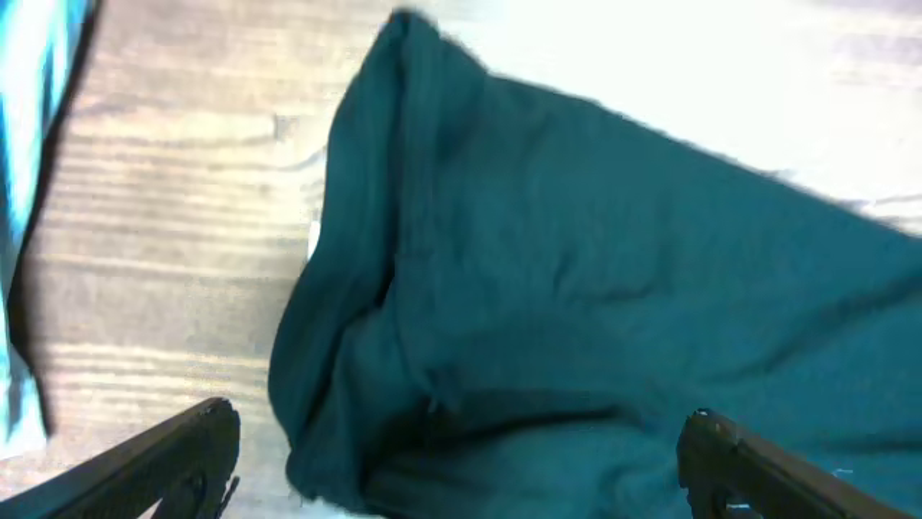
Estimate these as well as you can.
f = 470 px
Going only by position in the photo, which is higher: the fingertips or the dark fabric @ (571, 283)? The dark fabric @ (571, 283)
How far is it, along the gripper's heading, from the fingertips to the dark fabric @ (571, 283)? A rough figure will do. 5 inches
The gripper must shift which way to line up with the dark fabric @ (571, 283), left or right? Right
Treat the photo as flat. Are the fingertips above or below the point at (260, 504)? Above
